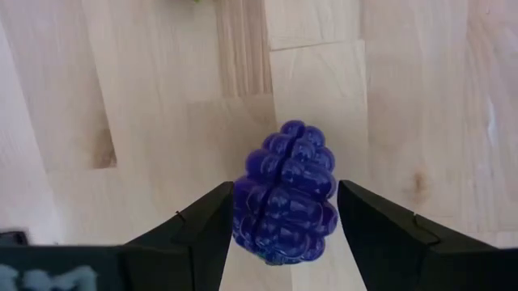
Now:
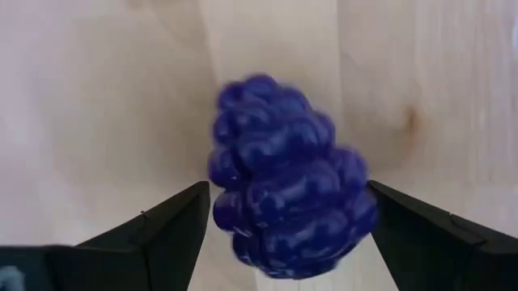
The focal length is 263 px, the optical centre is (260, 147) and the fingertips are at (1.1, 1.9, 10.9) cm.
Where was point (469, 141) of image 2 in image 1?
[462, 201]
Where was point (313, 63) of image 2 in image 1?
[350, 141]
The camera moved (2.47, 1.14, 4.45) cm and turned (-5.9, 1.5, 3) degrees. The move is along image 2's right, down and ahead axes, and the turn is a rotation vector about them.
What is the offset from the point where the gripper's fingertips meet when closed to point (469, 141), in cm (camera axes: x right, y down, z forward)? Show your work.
Match in image 1: (462, 201)
Lens distortion: small
Without the rotation = (462, 201) rotated by (5.9, -1.5, -3) degrees = (450, 162)
Parallax in y = 162 − 141 = 21 px
Pixels from centre = 162 − 147 = 15 px
Depth = (focal length × move down − pixels from centre × move ahead) / parallax = (263 × 1.14 − 15 × 4.45) / 21 = (299.82 − 66.75) / 21 = 233.07 / 21 = 11.1 cm
Right of the camera ≈ 9.0 cm
Down from the camera ≈ -0.2 cm
Offset = (right, down, depth) − fingertips = (9.0, -0.2, 11.1) − (1.1, 1.9, 10.9) = (7.9, -2.1, 0.2) cm
If I closed now, would that point be between the fingertips? no
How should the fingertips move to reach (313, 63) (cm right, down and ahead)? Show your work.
Match in image 1: (350, 141)
Lens distortion: small
Without the rotation = (350, 141) rotated by (5.9, -1.5, -3) degrees = (342, 109)
Parallax in y = 109 − 63 = 46 px
Pixels from centre = 109 − 147 = -38 px
Depth = (focal length × move down − pixels from centre × move ahead) / parallax = (263 × 1.14 − (-38) × 4.45) / 46 = (299.82 − (-169.1)) / 46 = 468.92 / 46 = 10.2 cm
Right of the camera = (x − centre x) × depth / focal length = (313 − 260) × 10.2 / 263 = 2.1 cm
Down from the camera = (y − centre y) × depth / focal length = (63 − 147) × 10.2 / 263 = -3.3 cm
Offset = (right, down, depth) − fingertips = (2.1, -3.3, 10.2) − (1.1, 1.9, 10.9) = (1.0, -5.2, -0.7) cm
If I closed now, would that point be between the fingertips? no
